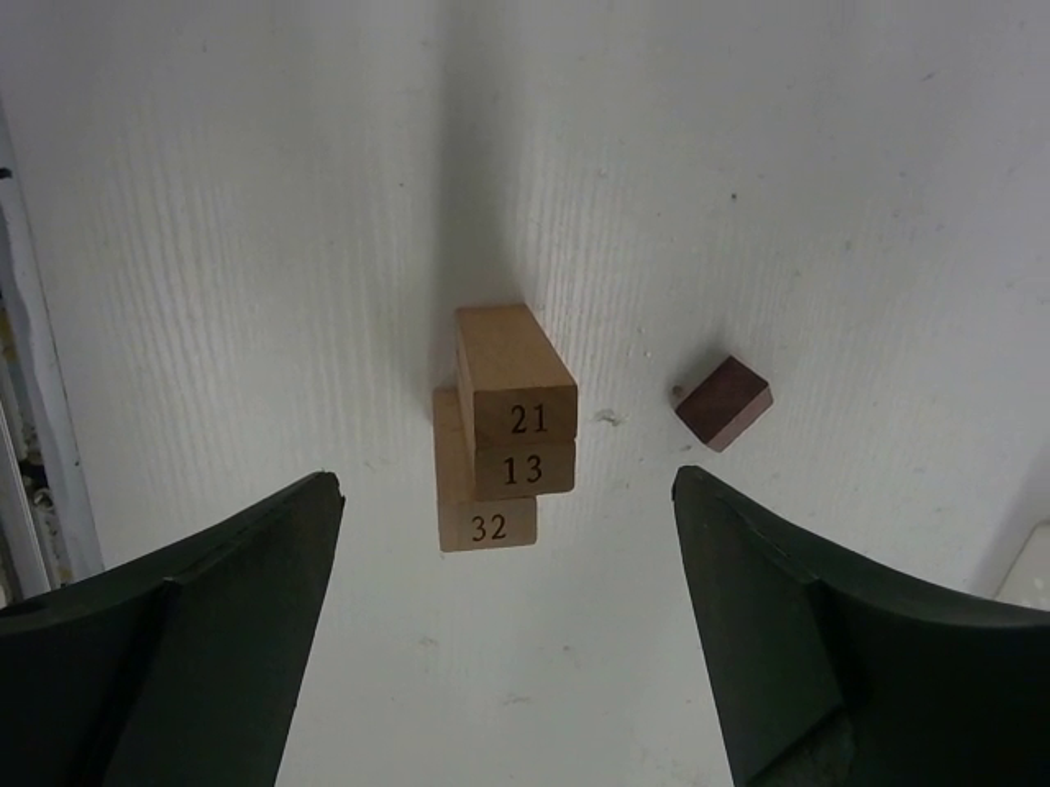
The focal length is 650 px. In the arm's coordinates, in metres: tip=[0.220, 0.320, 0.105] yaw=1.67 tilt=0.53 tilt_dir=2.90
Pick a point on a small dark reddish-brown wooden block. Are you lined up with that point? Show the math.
Small dark reddish-brown wooden block: pixel (730, 400)
Where the gripper would land: (501, 470)
Offset right in the image ≈ 0.087 m
Offset up in the image ≈ -0.011 m, ignoring height (the point only appears above the landing spot because of the viewpoint)
Image right, in the arm's axes = (cos(yaw), sin(yaw)) = (cos(1.67), sin(1.67)) = (-0.099, 0.995)
Image up, in the arm's axes = (-sin(yaw), cos(yaw)) = (-0.995, -0.099)
Move = offset right · image right + offset up · image up = 0.087 · (-0.099, 0.995) + (-0.011) · (-0.995, -0.099) = (0.002, 0.088) m
Target = tip + move = (0.220, 0.320) + (0.002, 0.088) = (0.222, 0.408) m
Distance to move = √(0.002² + 0.088²) = 0.088 m
Lined up (within 0.02 m)? 0.088 ≥ 0.02, so no
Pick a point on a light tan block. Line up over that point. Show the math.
Light tan block: pixel (471, 523)
Where the gripper would land: (501, 470)
Offset right in the image ≈ -0.007 m
Offset up in the image ≈ -0.014 m
Image right, in the arm's axes = (cos(yaw), sin(yaw)) = (cos(1.67), sin(1.67)) = (-0.099, 0.995)
Image up, in the arm's axes = (-sin(yaw), cos(yaw)) = (-0.995, -0.099)
Move = offset right · image right + offset up · image up = -0.007 · (-0.099, 0.995) + (-0.014) · (-0.995, -0.099) = (0.015, -0.006) m
Target = tip + move = (0.220, 0.320) + (0.015, -0.006) = (0.235, 0.314) m
Distance to move = √(0.015² + (-0.006)²) = 0.016 m
Lined up to begin with (within 0.02 m)? 0.016 < 0.02, so yes
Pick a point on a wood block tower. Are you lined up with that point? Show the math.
Wood block tower: pixel (504, 443)
Where the gripper would land: (501, 470)
Offset right in the image ≈ 0.001 m
Offset up in the image ≈ 0.007 m
Image right, in the arm's axes = (cos(yaw), sin(yaw)) = (cos(1.67), sin(1.67)) = (-0.099, 0.995)
Image up, in the arm's axes = (-sin(yaw), cos(yaw)) = (-0.995, -0.099)
Move = offset right · image right + offset up · image up = 0.001 · (-0.099, 0.995) + 0.007 · (-0.995, -0.099) = (-0.007, 0.000) m
Target = tip + move = (0.220, 0.320) + (-0.007, 0.000) = (0.213, 0.320) m
Distance to move = √((-0.007)² + 0.000²) = 0.007 m
Lined up (within 0.02 m)? 0.007 < 0.02, so yes
